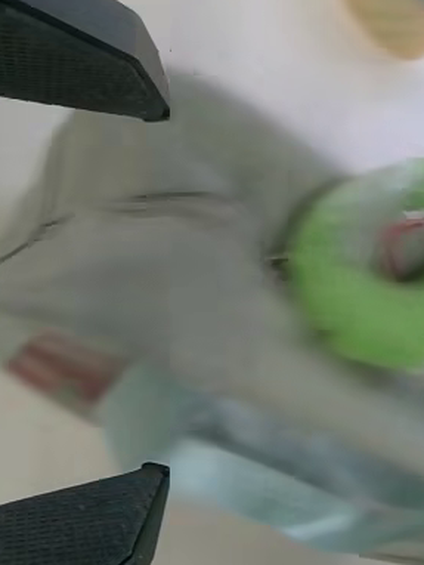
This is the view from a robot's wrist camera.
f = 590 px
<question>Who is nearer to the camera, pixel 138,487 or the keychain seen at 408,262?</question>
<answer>pixel 138,487</answer>
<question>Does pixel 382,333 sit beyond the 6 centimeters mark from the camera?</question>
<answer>yes</answer>
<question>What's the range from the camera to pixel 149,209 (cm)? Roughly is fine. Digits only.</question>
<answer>15</answer>
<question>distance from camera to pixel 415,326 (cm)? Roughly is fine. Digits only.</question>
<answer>16</answer>
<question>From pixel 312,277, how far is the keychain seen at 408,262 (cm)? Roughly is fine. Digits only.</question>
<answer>4</answer>
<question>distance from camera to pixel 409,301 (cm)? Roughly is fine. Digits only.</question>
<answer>16</answer>
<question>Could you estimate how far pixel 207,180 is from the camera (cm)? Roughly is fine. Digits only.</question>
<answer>15</answer>
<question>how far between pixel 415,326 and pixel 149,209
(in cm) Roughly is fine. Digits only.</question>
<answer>8</answer>
